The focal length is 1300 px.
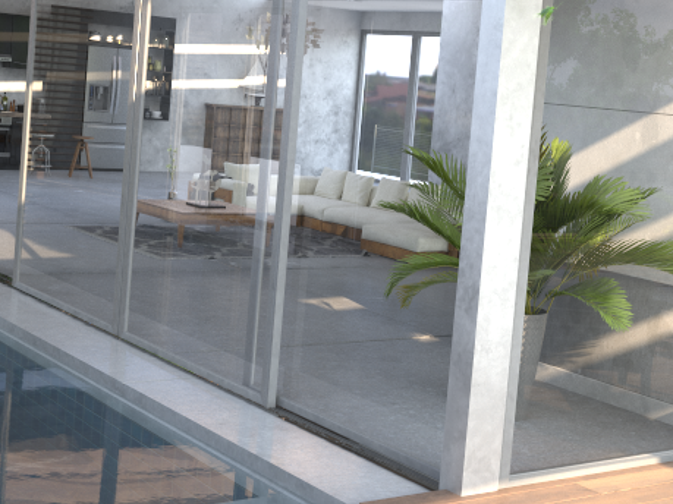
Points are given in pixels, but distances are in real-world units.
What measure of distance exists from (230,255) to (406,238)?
1.48 m

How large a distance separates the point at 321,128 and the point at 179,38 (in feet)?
5.00

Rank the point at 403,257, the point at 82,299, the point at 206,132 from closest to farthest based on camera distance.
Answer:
the point at 403,257 → the point at 206,132 → the point at 82,299

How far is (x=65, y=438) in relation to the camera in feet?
20.8

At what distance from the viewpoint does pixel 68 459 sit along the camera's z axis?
6.02 meters

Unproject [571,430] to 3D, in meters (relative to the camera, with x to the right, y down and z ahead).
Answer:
(1.08, 0.82, 5.99)

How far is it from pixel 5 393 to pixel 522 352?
2918 mm

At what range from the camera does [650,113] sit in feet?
19.6

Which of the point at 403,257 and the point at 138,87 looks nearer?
the point at 403,257

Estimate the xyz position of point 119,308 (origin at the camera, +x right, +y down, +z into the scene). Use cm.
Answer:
(-137, 35, 838)

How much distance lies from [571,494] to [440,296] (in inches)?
40.7

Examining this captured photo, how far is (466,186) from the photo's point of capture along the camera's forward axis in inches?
218

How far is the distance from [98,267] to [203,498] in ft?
10.9

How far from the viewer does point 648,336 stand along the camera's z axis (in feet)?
20.3

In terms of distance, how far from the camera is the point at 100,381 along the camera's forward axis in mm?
7482

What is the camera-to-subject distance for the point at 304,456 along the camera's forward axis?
6.11 m

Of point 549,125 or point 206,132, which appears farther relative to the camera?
point 206,132

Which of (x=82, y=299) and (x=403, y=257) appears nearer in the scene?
(x=403, y=257)

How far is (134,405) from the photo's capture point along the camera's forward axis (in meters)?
7.03

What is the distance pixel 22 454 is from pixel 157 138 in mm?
2512

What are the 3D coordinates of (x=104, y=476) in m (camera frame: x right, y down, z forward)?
(-1.00, 0.97, 5.81)

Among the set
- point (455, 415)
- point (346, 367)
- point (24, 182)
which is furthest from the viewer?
point (24, 182)

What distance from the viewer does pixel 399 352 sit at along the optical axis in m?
6.09
